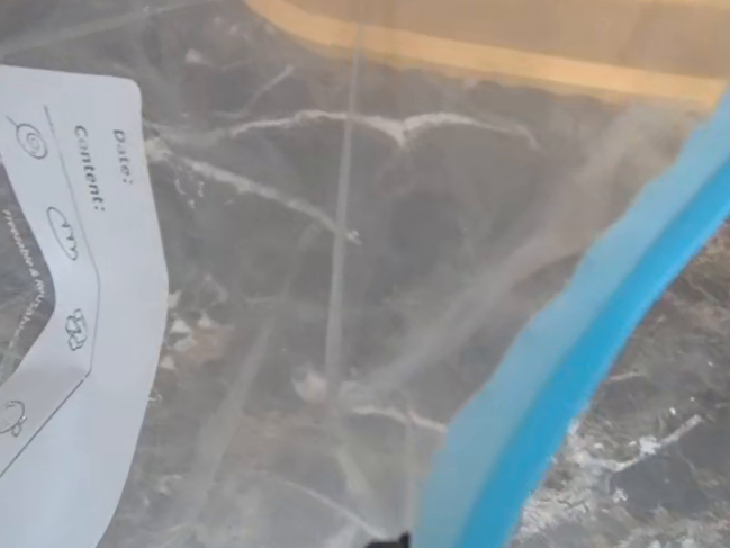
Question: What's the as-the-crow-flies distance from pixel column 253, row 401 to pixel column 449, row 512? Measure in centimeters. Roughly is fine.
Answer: Looks like 22 centimeters.

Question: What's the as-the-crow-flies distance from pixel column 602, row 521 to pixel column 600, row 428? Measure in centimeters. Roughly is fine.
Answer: Looks like 3 centimeters.

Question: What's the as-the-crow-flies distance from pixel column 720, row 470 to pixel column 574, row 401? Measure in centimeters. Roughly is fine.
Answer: Looks like 27 centimeters.

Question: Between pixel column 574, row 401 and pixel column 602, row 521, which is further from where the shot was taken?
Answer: That would be pixel column 602, row 521.

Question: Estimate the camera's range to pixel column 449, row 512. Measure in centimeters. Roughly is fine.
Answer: Pixel column 449, row 512 sits about 9 centimeters away.

